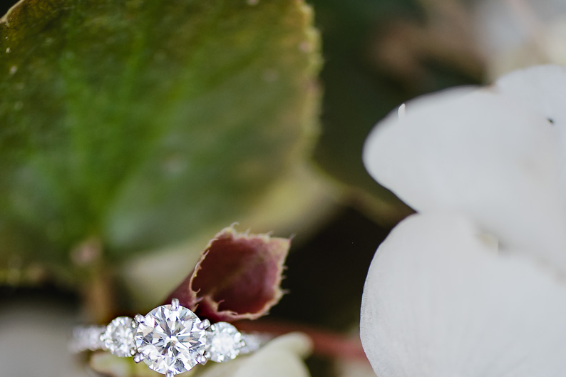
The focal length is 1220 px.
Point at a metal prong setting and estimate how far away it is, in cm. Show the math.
Location: (139, 323)
Endpoints: (73, 336), (266, 338)
Size in the image = sqrt((266 - 73)**2 + (338 - 336)**2) = 193 px
Real size ~ 1.7 cm
Distance from the camera = focal length * real size / size in the image = 1220 * 1.7 / 193 = 10.7 cm
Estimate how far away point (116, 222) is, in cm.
13.7
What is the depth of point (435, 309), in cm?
9.6
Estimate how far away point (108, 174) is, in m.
0.131
